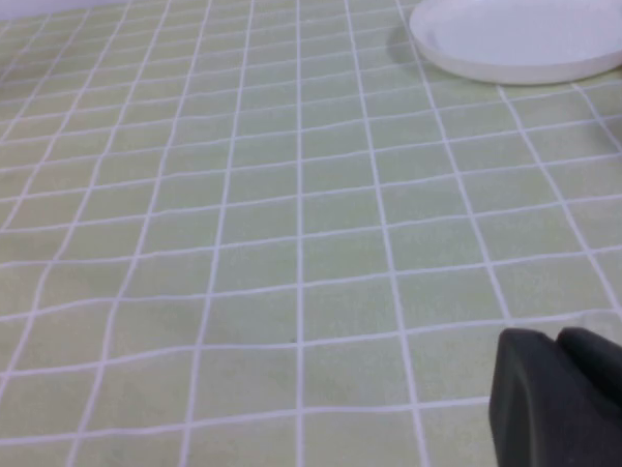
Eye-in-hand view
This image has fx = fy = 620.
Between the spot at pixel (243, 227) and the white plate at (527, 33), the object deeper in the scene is the white plate at (527, 33).
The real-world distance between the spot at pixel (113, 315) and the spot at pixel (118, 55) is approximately 37 centimetres.
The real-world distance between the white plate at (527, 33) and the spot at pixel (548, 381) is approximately 47 centimetres.
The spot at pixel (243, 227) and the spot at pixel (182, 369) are 10 centimetres apart.
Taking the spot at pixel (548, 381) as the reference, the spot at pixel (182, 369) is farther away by 20 centimetres.
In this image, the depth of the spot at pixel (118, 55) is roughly 62 centimetres.
